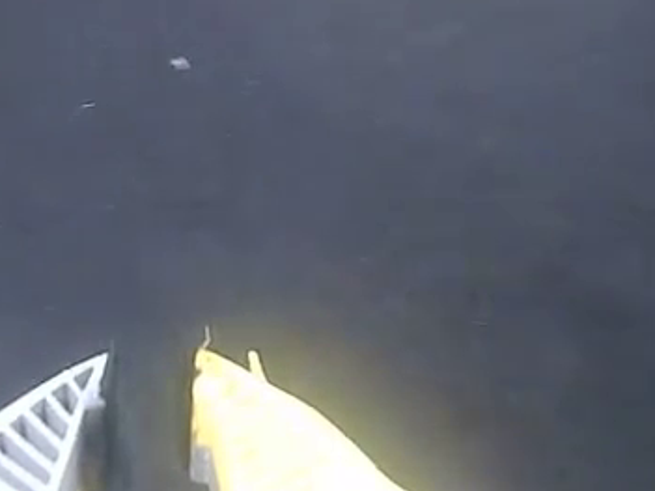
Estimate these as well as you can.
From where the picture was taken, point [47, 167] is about 28.0 centimeters away.
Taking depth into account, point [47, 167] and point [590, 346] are 19.2 centimeters apart.
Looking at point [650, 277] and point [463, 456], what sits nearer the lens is point [463, 456].
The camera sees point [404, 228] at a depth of 29.7 centimeters.
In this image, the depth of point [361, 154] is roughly 30.6 centimeters.
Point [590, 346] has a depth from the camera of 29.7 centimeters.
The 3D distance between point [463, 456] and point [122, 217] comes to 13.2 centimeters.
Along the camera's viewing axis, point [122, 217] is 27.8 centimeters out.
